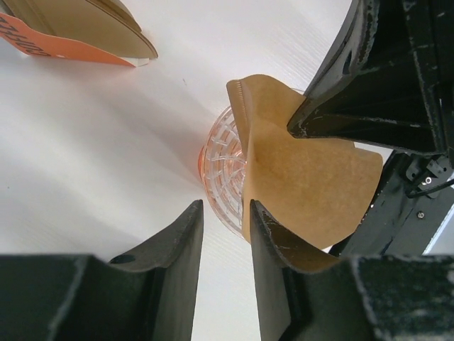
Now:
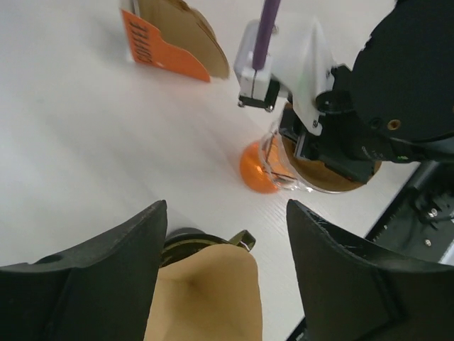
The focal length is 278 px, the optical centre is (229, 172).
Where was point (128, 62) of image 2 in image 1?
[22, 58]
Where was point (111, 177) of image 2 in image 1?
[37, 209]
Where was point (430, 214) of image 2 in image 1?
[424, 183]
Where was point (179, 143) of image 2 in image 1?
[112, 152]
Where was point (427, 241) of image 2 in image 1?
[420, 213]
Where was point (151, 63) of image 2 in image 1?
[50, 56]
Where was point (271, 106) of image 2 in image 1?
moved
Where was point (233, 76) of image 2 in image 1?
[165, 52]
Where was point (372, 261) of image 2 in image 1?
on the gripper
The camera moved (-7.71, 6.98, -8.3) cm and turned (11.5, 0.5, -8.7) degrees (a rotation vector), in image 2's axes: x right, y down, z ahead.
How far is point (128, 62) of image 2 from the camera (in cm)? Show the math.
In image 1: (22, 58)
Lens distortion: small
Without the rotation = (22, 58) rotated by (-11.5, -0.5, 8.7) degrees = (47, 91)
Disparity in x = 47 - 128 = -81 px
Pixels from centre = 47 - 229 = -182 px
Depth = (focal length * move right - pixels from centre * move ahead) / disparity = (278 * (-7.71) - (-182) * (-8.3)) / (-81) = (-2143.38 - 1510.6) / (-81) = -3653.98 / (-81) = 45.1 cm
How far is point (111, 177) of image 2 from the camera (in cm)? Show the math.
In image 1: (37, 209)
Lens distortion: small
Without the rotation = (37, 209) rotated by (-11.5, -0.5, 8.7) degrees = (18, 237)
Disparity in x = 18 - 111 = -93 px
Pixels from centre = 18 - 229 = -211 px
Depth = (focal length * move right - pixels from centre * move ahead) / disparity = (278 * (-7.71) - (-211) * (-8.3)) / (-93) = (-2143.38 - 1751.3) / (-93) = -3894.68 / (-93) = 41.9 cm
